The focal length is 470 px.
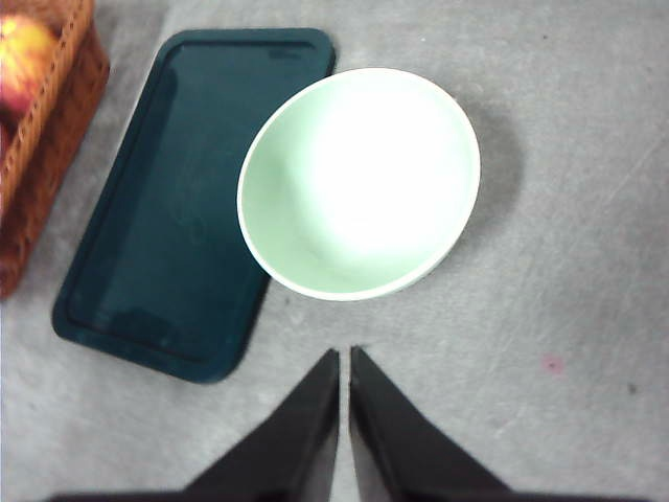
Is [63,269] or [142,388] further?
[63,269]

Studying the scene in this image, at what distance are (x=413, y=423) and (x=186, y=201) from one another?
11.85 inches

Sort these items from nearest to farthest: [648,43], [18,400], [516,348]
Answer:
[516,348], [648,43], [18,400]

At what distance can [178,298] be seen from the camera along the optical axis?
326mm

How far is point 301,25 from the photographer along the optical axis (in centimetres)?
37.3

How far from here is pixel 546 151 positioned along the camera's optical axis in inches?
11.12

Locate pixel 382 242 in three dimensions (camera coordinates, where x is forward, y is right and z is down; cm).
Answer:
(29.9, 2.4, -0.5)

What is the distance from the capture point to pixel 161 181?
362 millimetres

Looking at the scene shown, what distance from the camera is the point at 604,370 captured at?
23.9cm

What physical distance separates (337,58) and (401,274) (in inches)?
7.25

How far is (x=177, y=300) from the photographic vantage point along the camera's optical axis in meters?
0.33

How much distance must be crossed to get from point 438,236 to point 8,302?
341 millimetres

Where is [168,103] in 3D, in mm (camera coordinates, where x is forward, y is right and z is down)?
(385, -141, -119)

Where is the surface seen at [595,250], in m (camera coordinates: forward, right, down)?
(0.257, 0.136, 0.000)

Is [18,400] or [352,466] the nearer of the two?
[352,466]

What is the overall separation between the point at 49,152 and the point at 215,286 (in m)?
0.18

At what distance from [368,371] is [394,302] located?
17.6 centimetres

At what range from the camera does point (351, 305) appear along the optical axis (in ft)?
0.96

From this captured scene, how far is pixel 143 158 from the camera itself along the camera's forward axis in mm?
374

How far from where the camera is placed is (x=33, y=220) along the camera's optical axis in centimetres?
37.8

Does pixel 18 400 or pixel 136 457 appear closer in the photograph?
pixel 136 457

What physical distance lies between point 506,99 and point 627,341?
0.16 m

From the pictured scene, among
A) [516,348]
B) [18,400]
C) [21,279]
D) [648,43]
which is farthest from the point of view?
[21,279]
